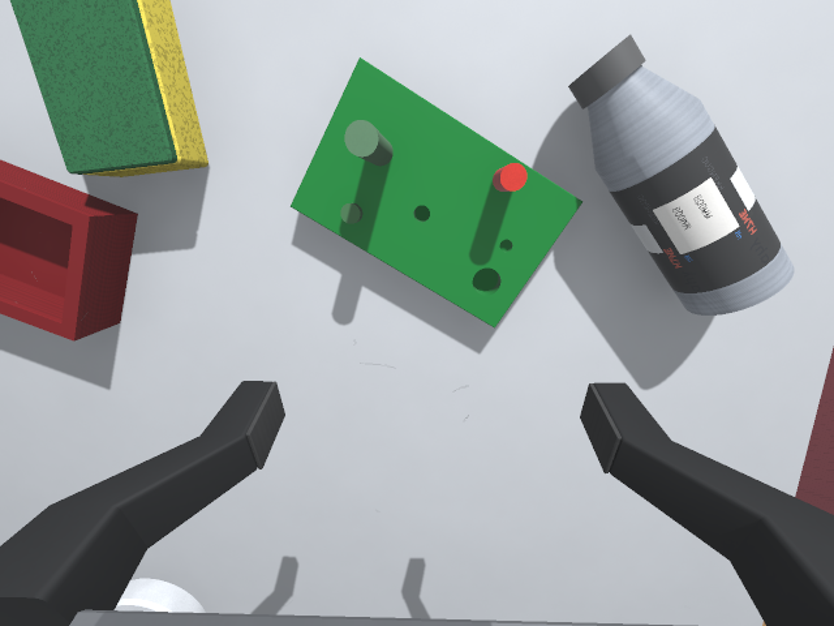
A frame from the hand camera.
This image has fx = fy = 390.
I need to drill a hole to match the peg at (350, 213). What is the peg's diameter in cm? 1.1
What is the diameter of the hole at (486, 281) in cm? 1.6
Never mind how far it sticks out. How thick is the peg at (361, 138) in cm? 1.4
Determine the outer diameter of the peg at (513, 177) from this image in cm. 1.2
